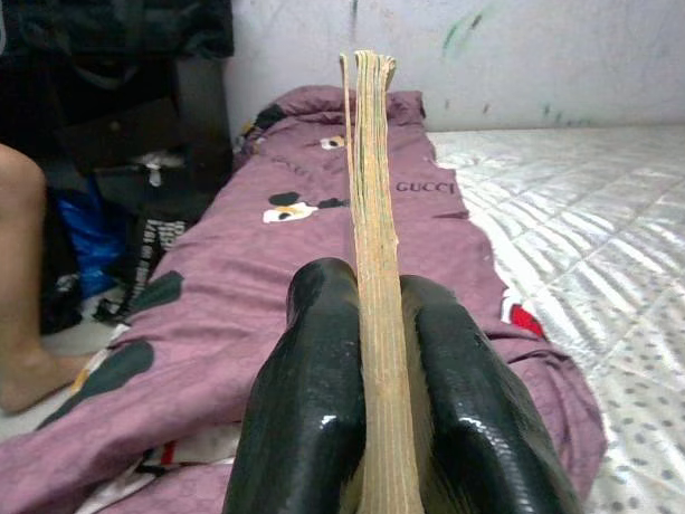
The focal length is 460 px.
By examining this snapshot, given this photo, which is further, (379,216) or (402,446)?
(379,216)

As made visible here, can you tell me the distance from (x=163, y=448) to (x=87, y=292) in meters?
1.16

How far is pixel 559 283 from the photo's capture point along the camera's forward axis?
20.27 inches

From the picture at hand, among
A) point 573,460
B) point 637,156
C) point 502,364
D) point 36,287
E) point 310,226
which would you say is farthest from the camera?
point 637,156

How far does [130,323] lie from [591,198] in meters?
0.74

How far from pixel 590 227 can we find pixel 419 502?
0.70 metres

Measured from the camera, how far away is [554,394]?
10.30 inches

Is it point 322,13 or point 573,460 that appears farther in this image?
point 322,13

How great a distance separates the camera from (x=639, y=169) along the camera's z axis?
938mm

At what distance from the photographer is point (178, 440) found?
27.8 cm

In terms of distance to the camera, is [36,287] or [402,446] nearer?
[402,446]

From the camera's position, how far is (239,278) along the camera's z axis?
0.50 m

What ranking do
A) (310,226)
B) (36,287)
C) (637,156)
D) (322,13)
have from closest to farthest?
1. (310,226)
2. (36,287)
3. (637,156)
4. (322,13)

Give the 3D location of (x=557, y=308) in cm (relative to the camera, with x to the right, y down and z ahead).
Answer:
(22.2, 5.4, 46.6)

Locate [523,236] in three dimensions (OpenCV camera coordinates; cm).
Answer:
(25.6, -2.9, 63.8)

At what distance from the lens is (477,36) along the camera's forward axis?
4.392 ft

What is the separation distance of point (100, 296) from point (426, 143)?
993 millimetres

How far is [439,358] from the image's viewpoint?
64mm

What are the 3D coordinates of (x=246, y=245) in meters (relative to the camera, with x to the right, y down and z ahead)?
(-0.127, -0.015, 0.598)

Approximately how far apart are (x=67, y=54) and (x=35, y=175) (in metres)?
0.28

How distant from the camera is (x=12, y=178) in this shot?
834mm

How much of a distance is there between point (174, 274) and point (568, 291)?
44.9cm

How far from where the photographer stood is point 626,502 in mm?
263
